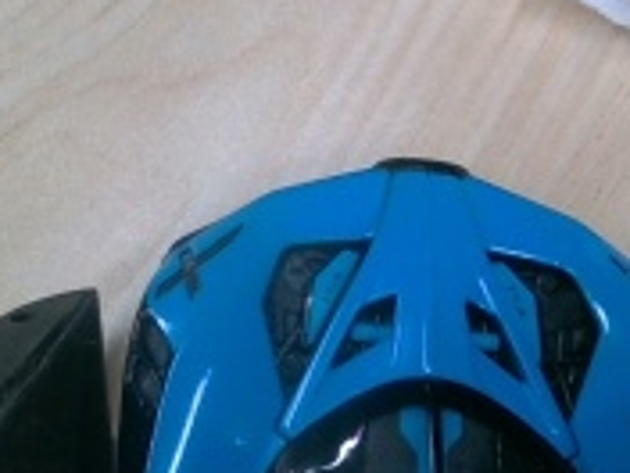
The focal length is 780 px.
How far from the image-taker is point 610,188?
0.121m

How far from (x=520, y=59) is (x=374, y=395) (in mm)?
75

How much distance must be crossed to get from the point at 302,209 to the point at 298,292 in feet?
0.033

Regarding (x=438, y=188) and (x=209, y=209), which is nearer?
(x=438, y=188)

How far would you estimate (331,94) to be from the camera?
0.402ft

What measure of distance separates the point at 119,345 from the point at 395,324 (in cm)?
4.2

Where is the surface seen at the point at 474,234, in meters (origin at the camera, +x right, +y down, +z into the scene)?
(0.017, 0.000, 0.083)

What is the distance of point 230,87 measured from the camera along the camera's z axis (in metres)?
0.122

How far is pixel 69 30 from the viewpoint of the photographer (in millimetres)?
123

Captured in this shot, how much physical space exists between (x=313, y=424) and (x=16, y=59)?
0.080 m

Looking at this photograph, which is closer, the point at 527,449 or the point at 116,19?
the point at 527,449

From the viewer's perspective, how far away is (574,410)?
0.075 m

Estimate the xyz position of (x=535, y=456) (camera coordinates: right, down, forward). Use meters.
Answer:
(0.021, 0.021, 0.071)

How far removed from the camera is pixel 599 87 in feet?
0.416

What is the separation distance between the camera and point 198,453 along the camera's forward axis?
0.071 m

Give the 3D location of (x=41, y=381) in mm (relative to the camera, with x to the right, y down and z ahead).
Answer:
(-26, 14, 73)

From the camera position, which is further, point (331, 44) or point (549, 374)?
point (331, 44)

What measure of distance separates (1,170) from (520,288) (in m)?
0.077

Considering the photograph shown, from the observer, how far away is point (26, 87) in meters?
0.119

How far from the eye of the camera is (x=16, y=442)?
0.068 meters

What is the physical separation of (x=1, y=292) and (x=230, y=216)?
42mm
